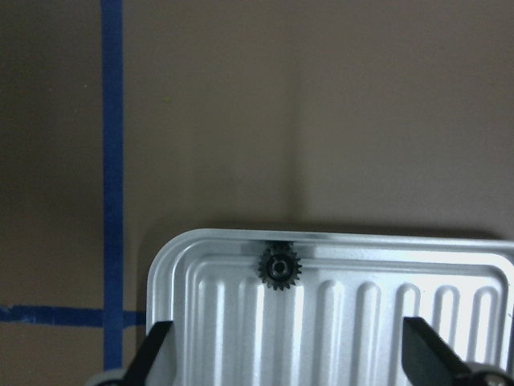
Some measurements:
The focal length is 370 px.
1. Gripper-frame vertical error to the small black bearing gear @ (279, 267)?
0.8 in up
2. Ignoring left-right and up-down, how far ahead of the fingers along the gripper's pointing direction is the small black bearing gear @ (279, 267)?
0.9 in
